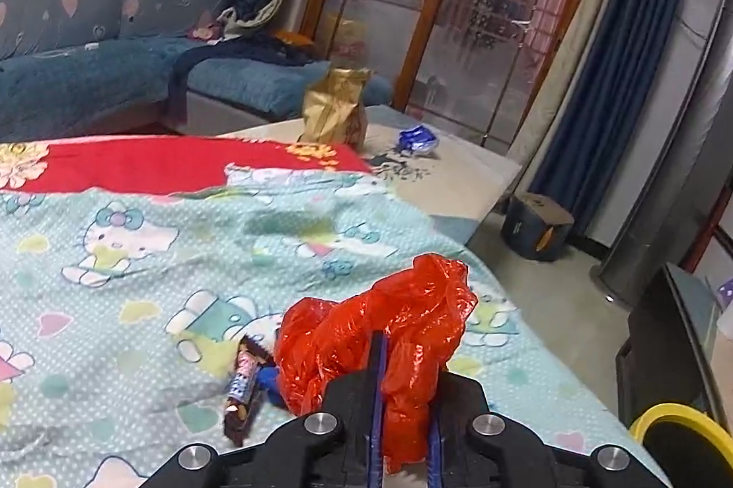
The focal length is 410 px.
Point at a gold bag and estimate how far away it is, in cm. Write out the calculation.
Pixel: (334, 105)
Edges: (303, 102), (364, 111)
Size in pixels = √((364 - 303)² + (111 - 102)²) = 62 px
True size ≈ 16.4 cm
Distance from the camera = focal length × true size / size in pixels = 410 × 16.4 / 62 = 108.5 cm
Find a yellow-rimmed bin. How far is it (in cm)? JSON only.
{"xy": [691, 445], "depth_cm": 44.1}
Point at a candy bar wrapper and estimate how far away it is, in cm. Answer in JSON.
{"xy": [243, 385], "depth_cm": 23.9}
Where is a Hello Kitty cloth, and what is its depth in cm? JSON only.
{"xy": [75, 273], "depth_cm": 26.3}
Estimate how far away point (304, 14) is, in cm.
238.3
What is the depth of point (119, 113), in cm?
146.3
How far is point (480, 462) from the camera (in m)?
0.068
